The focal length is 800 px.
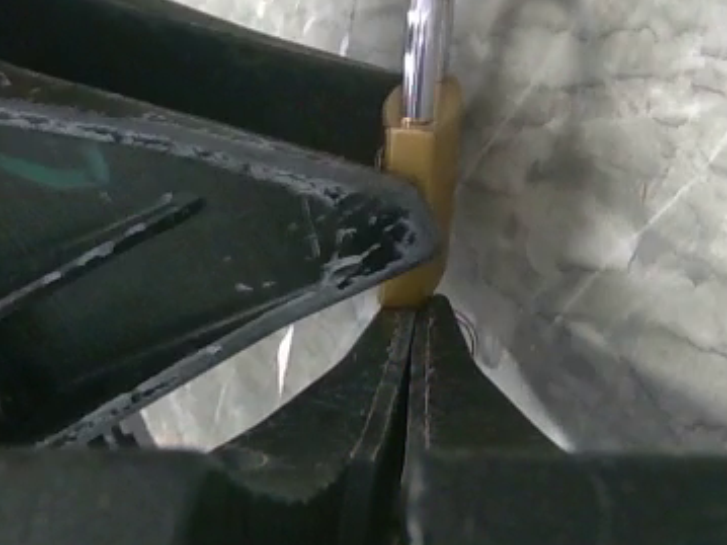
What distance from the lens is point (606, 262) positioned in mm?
129

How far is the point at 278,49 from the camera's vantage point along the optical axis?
150mm

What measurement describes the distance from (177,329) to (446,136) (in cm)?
5.3

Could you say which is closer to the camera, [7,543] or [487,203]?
[7,543]

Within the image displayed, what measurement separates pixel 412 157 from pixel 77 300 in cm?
5.7

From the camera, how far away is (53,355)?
13.6 centimetres

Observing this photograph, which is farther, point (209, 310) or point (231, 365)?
point (231, 365)

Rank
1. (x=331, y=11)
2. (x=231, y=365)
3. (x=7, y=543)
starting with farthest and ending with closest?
(x=231, y=365) > (x=331, y=11) > (x=7, y=543)

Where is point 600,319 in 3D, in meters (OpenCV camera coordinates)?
(0.040, 0.008, 0.132)

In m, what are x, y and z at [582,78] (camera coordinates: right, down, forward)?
(0.037, -0.033, 0.129)

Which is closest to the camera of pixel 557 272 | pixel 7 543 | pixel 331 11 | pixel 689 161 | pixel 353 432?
pixel 7 543

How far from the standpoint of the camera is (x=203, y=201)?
0.121 m

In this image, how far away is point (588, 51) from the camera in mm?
127

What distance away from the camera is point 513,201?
147 millimetres

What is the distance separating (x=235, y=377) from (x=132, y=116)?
0.562 ft

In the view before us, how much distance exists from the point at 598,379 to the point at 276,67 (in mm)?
82

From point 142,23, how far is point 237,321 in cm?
6.1

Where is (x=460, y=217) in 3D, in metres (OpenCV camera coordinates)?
(0.020, -0.011, 0.161)

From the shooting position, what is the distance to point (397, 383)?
0.100 meters

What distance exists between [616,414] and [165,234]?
0.078 metres

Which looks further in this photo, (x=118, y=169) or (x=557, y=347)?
(x=557, y=347)

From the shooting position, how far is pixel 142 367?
5.18 inches

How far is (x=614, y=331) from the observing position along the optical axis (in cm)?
12.9
